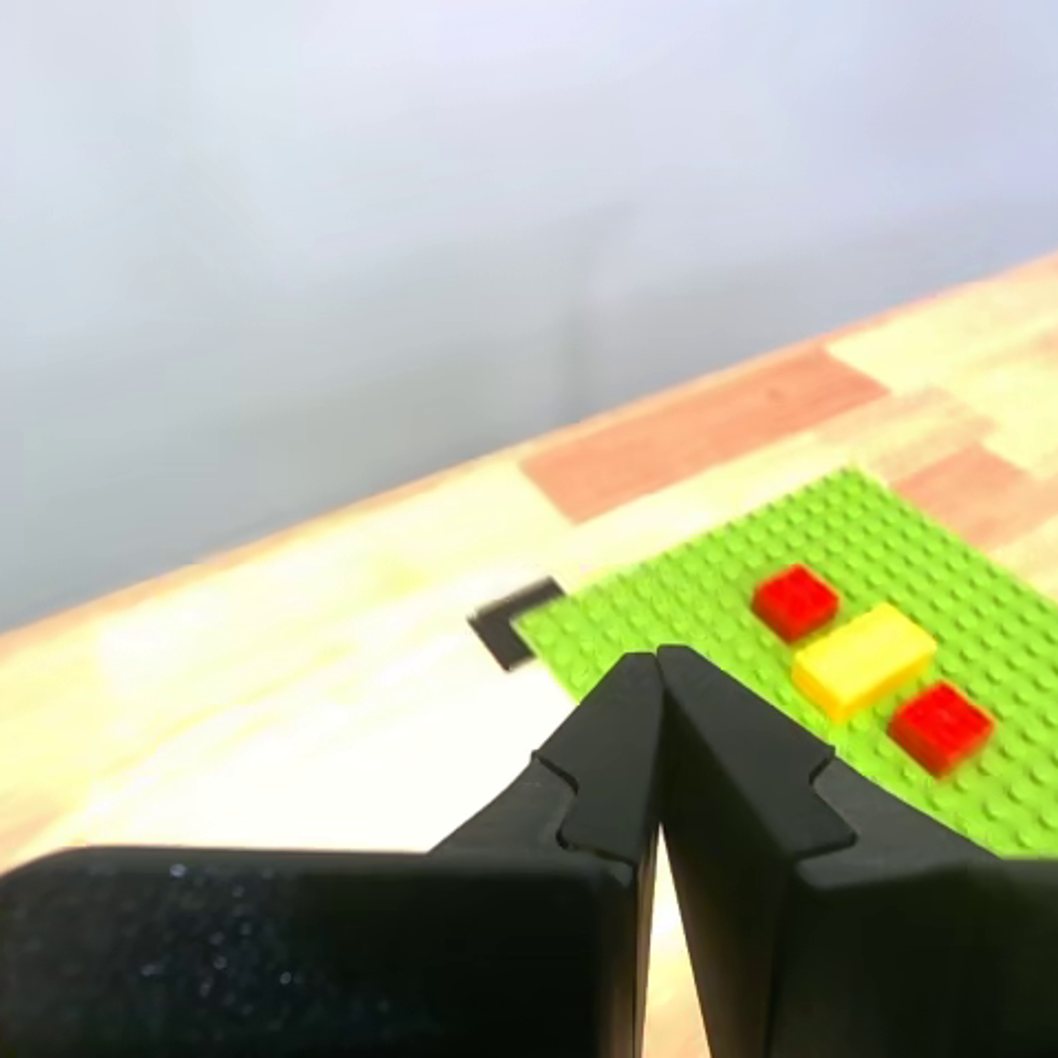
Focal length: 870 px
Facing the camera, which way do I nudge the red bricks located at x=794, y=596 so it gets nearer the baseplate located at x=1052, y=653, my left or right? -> left
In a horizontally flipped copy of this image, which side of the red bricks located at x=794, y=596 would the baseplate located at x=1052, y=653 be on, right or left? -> left
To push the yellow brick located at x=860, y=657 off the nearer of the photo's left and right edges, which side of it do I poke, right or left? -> left
